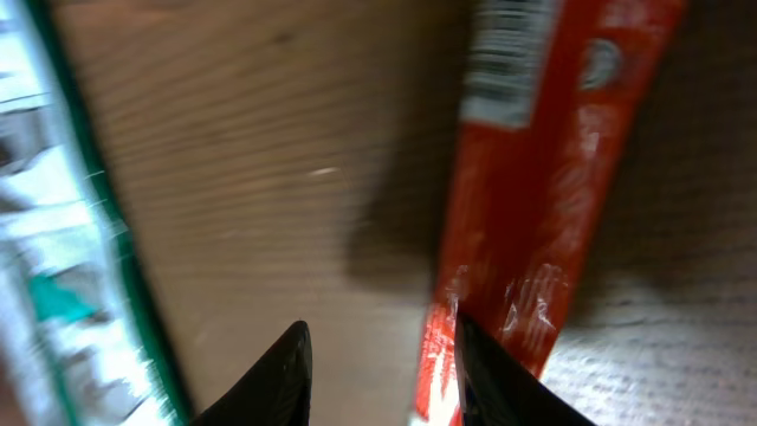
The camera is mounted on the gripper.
Operator: The barcode at (513, 21): move left or right to align with the gripper? Answer in JSON.
Robot: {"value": "left"}
Operator: Which lateral direction increases the gripper's distance from the red stick packet at (565, 53)? Answer in JSON.
Robot: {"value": "left"}
